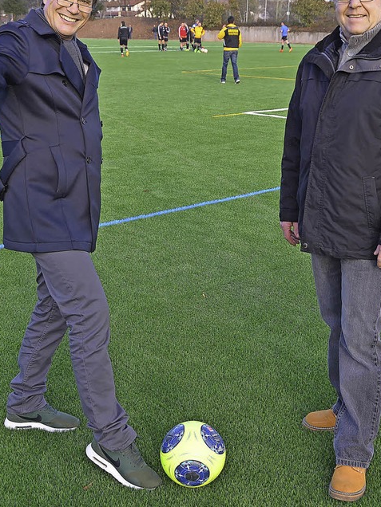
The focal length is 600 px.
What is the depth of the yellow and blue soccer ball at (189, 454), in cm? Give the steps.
Opposite edges: (192, 420), (192, 488)
Actual span ≈ 29.9 cm
Span in the image = 488 - 420 = 68 px
Distance = focal length * actual span / span in the image = 600 * 29.9 / 68 = 263.8 cm
